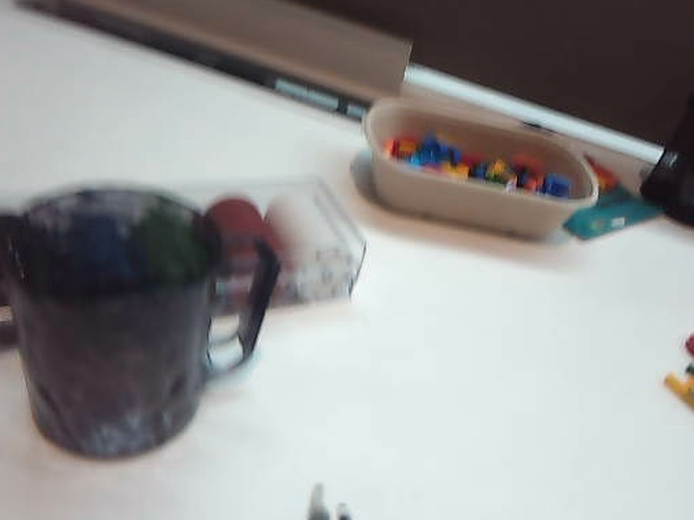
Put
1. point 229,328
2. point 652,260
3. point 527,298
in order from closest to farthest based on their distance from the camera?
1. point 229,328
2. point 527,298
3. point 652,260

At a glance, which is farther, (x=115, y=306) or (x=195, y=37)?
(x=195, y=37)

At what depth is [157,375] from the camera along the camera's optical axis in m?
0.251

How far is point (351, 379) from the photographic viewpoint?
0.342 metres

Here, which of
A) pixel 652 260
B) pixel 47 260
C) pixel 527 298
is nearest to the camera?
pixel 47 260

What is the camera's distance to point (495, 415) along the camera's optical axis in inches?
13.50

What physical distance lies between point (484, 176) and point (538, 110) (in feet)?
0.718

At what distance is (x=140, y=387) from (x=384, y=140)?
327 mm

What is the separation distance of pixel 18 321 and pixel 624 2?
58.2cm

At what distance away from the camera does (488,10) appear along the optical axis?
24.63 inches

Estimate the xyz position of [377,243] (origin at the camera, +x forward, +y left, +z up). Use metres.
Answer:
(0.447, -0.022, 0.012)

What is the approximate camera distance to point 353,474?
0.295 metres

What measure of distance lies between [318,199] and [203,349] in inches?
5.98

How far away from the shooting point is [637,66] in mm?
614

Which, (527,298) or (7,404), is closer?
(7,404)

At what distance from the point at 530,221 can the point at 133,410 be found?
12.82 inches

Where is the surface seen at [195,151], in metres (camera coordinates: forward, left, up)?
(0.489, 0.115, 0.082)

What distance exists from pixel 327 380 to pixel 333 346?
27mm

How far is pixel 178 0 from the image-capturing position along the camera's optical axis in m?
0.669

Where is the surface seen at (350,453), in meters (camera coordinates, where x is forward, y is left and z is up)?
(0.304, -0.002, -0.095)

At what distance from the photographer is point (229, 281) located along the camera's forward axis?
0.340 m

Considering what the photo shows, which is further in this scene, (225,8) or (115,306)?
(225,8)

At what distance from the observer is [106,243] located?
0.873 feet
